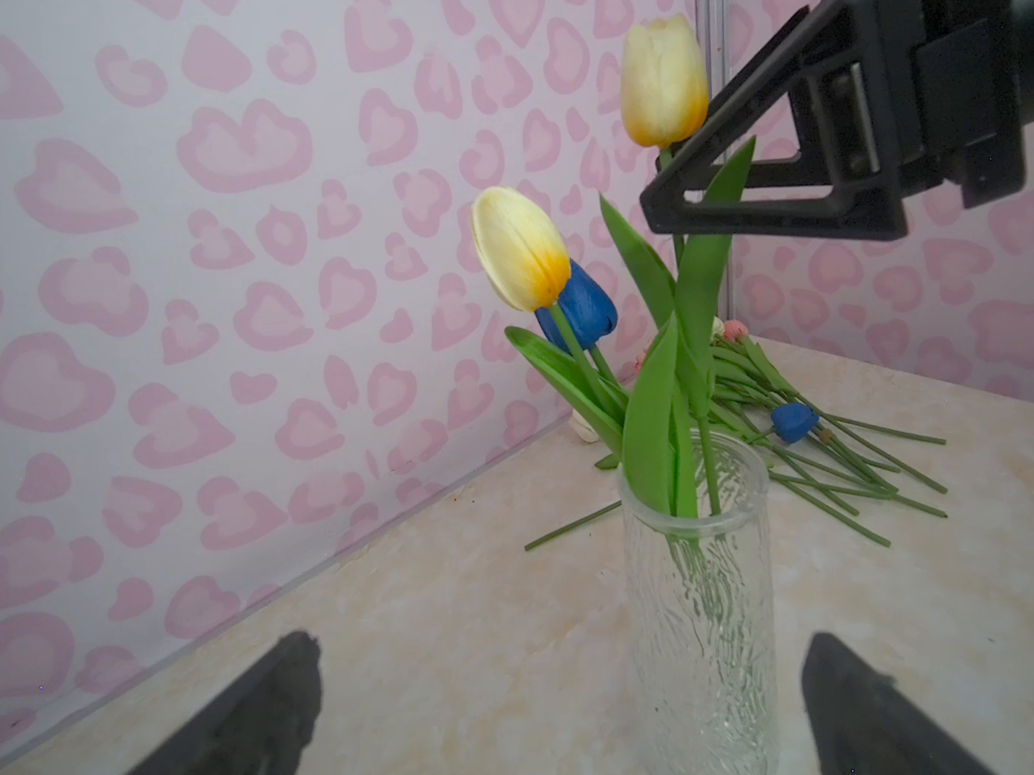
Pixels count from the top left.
[request] If the vase and the yellow tulip at pixel (521, 249) were packed in a box in reverse order from how the photo shows them, which side would the yellow tulip at pixel (521, 249) be on, left or right?
[reply] Right.
[request] To widen the gap between the vase and the yellow tulip at pixel (521, 249) by nudging only the yellow tulip at pixel (521, 249), which side of the yellow tulip at pixel (521, 249) do you touch, left or right, in the camera's view?
[reply] Right.
[request] In a NumPy image array indexed as img[row, col] with row 0 at the top, is the row index of the vase larger than that of the yellow tulip at pixel (521, 249)?
[reply] Yes.
